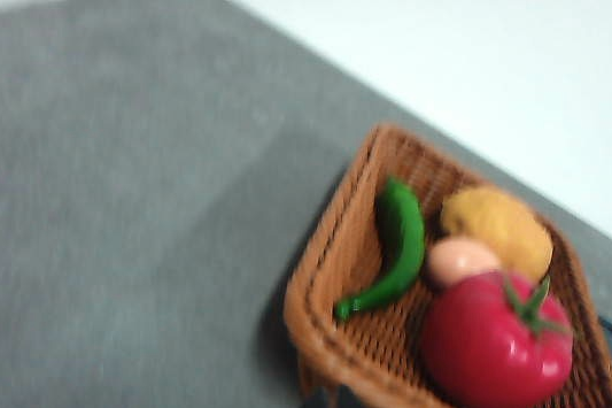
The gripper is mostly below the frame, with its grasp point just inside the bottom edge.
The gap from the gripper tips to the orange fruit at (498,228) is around 30.0 centimeters.
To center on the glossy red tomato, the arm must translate right.
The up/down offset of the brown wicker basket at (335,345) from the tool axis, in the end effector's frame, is 2.9 centimeters down.
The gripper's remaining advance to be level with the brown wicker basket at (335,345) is 8.2 centimeters.
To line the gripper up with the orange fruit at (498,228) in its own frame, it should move 12.3 centimeters right and 3.1 centimeters down.
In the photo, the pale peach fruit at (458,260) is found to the right of the gripper.
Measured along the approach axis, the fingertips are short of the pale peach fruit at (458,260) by 23.5 centimeters.
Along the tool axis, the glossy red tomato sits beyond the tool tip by 13.2 centimeters.
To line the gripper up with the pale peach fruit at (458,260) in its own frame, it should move 8.6 centimeters right and 4.4 centimeters down.
